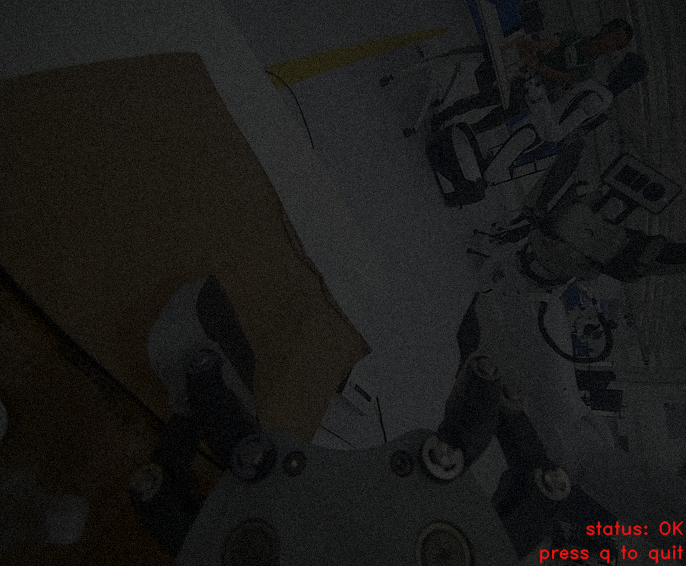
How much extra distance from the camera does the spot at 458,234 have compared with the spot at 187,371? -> about 2.43 metres
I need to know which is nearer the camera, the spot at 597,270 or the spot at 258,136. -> the spot at 597,270
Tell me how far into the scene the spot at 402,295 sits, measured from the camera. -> about 1.64 metres
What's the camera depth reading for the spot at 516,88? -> about 1.65 metres
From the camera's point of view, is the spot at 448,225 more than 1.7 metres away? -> yep
